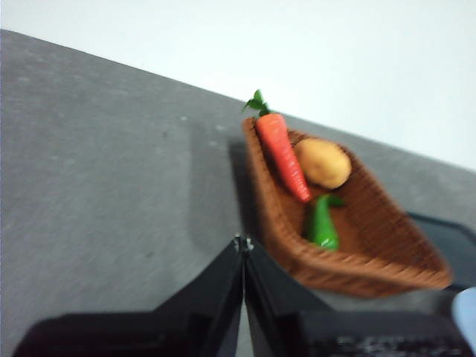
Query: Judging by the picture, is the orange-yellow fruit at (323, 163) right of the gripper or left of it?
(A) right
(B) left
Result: A
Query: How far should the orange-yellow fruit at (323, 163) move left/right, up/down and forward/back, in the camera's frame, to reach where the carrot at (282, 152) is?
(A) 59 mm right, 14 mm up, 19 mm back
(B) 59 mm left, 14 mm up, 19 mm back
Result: B
